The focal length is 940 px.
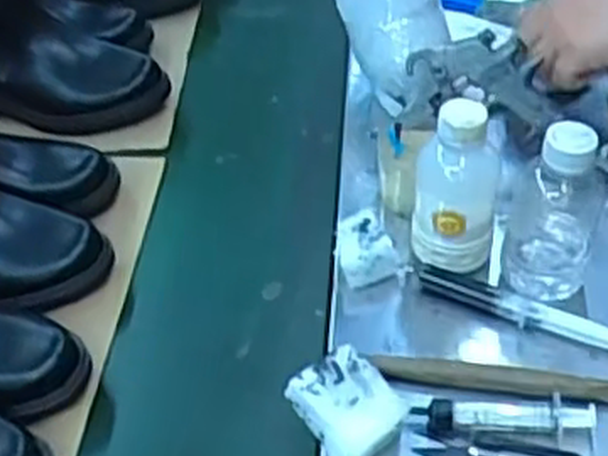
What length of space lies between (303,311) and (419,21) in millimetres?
260

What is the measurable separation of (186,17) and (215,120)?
7.00 inches

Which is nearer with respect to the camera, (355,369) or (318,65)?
(355,369)

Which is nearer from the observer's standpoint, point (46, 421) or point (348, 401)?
point (348, 401)

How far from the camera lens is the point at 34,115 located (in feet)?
2.957

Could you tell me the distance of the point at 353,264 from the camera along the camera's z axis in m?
0.678

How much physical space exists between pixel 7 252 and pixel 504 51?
0.418m

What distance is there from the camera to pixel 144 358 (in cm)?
73.2

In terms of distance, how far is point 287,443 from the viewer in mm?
633

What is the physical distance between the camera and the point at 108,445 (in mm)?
680

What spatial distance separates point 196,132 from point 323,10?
0.183m

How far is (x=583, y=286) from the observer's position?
2.216ft

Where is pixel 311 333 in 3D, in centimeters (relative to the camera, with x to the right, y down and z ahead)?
(0.6, 7.8, 69.9)

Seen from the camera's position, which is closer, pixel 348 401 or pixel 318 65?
pixel 348 401

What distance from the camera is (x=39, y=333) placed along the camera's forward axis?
682 mm

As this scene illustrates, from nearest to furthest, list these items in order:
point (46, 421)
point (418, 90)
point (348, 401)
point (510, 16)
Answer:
point (348, 401) → point (46, 421) → point (418, 90) → point (510, 16)

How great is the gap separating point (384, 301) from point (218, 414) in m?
0.146

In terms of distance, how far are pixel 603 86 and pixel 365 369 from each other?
0.348m

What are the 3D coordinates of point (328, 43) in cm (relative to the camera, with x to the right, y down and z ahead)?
(2.3, -17.6, 89.1)

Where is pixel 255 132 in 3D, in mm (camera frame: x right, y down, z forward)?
(-44, -88, 869)

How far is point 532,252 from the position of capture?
2.194ft

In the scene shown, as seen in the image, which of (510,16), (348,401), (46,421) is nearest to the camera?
(348,401)

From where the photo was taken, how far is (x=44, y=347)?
677mm
